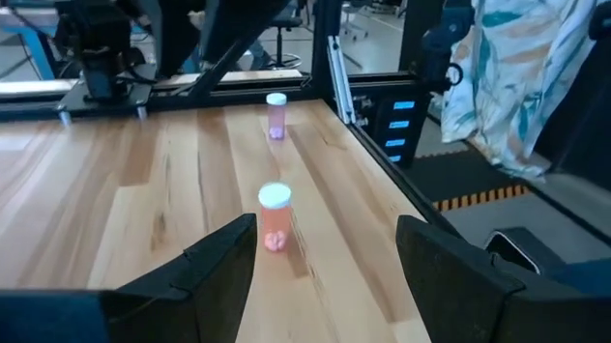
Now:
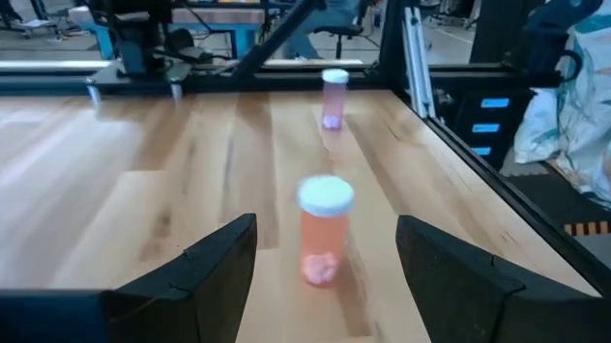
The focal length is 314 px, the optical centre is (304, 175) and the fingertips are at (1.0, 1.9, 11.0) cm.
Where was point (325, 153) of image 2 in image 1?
[273, 159]
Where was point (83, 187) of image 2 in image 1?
[90, 203]
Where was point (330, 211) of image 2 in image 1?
[280, 203]
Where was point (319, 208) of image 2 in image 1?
[273, 203]
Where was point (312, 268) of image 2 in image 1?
[270, 241]
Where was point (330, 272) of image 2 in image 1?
[281, 243]
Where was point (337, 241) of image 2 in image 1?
[285, 222]
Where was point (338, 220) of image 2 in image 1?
[286, 209]
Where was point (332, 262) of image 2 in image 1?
[282, 236]
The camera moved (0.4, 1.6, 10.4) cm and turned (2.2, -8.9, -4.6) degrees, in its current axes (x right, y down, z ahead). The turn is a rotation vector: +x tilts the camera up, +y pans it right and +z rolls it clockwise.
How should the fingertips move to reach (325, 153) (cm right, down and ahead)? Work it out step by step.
Same point in image 1: (273, 159)
Lens distortion: small
Corrected for the turn = (273, 159) rotated by (-2.2, 8.9, 4.6) degrees = (323, 171)
Parallax in y = 171 − 153 = 18 px
Pixels from centre = 171 − 175 = -4 px
Depth = (focal length × move down − pixels from centre × move ahead) / parallax = (314 × 1.6 − (-4) × 10.4) / 18 = (502.4 − (-41.6)) / 18 = 544 / 18 = 30.2 cm
Right of the camera = (x − centre x) × depth / focal length = (325 − 304) × 30.2 / 314 = 2.0 cm
Down from the camera = (y − centre y) × depth / focal length = (153 − 175) × 30.2 / 314 = -2.1 cm
From the fingertips = (right, down, depth) − fingertips = (2.0, -2.1, 30.2) − (1.0, 1.9, 11.0) = (1.0, -4.0, 19.2) cm
Between the fingers? no
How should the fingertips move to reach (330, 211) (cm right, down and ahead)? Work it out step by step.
Same point in image 1: (280, 203)
Lens distortion: small
Corrected for the turn = (280, 203) rotated by (-2.2, 8.9, 4.6) degrees = (326, 215)
Parallax in x = 326 − 330 = -4 px, too small to triangulate
Depth by eye ≈ 14.8 cm
Right of the camera = (x − centre x) × depth / focal length = (330 − 304) × 14.8 / 314 = 1.2 cm
Down from the camera = (y − centre y) × depth / focal length = (211 − 175) × 14.8 / 314 = 1.7 cm
From the fingertips = (right, down, depth) − fingertips = (1.2, 1.7, 14.8) − (1.0, 1.9, 11.0) = (0.2, -0.2, 3.8) cm
Between the fingers? no
